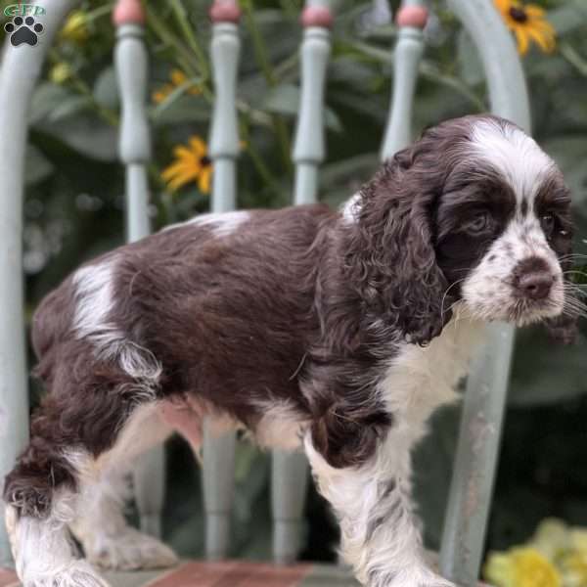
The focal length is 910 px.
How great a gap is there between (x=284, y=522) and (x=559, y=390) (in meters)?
0.79

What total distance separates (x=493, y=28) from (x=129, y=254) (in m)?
0.91

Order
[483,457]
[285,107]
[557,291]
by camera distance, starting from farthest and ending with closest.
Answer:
[285,107] > [483,457] > [557,291]

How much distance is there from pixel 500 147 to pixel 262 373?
0.58 metres

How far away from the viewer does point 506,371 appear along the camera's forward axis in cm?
189

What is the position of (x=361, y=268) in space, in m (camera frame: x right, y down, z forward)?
(0.11, -0.04, 1.52)

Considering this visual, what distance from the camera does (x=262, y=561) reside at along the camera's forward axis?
2.50m

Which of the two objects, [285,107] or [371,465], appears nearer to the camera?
[371,465]

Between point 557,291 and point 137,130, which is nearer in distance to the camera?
point 557,291

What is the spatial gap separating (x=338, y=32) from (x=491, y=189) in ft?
4.14

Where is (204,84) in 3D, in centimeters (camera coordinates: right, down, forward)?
(-24, -56, 243)

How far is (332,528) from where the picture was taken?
118 inches

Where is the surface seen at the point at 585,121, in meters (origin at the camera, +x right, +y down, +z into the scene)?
(0.82, -0.48, 2.56)

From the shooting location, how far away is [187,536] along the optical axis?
2699 millimetres

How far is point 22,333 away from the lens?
193 centimetres

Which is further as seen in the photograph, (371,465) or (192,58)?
(192,58)

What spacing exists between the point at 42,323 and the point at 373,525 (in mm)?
754

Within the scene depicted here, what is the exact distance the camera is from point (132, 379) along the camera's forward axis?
1.65 metres

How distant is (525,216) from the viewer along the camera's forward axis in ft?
4.71

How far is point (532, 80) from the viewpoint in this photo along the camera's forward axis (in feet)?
8.95

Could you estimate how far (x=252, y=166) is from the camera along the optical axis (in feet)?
9.14

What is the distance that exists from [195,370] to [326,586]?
1.82 feet

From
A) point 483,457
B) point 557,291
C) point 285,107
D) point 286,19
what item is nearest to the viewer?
point 557,291
